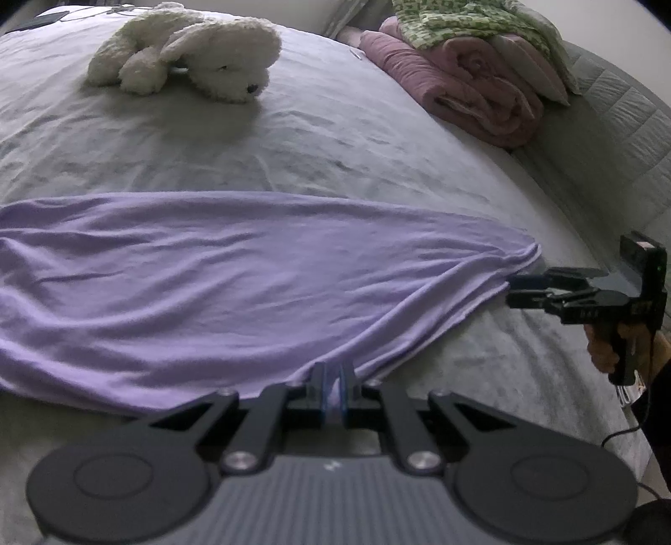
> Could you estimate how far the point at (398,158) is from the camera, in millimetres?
Estimated at 422 mm.
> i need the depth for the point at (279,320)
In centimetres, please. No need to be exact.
About 18 cm.
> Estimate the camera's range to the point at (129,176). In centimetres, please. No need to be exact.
Its depth is about 20 cm.
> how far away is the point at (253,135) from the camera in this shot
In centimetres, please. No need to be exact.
30 cm from the camera.
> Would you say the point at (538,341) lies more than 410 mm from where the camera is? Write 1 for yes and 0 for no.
0
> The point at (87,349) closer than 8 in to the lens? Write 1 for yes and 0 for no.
1
